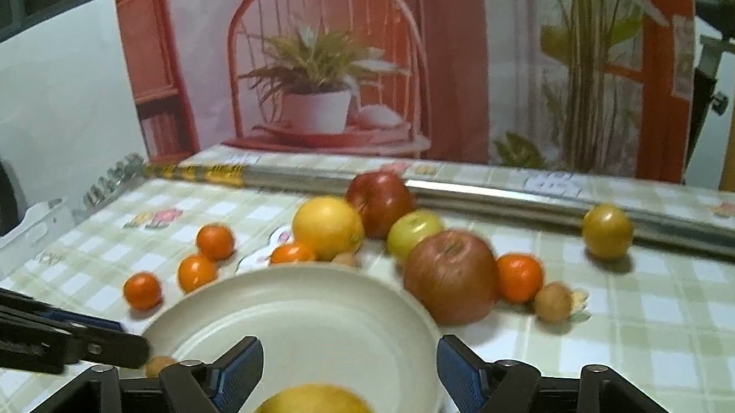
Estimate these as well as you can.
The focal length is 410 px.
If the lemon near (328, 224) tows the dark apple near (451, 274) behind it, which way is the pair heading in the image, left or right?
left
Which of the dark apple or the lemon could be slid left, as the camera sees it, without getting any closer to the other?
the lemon
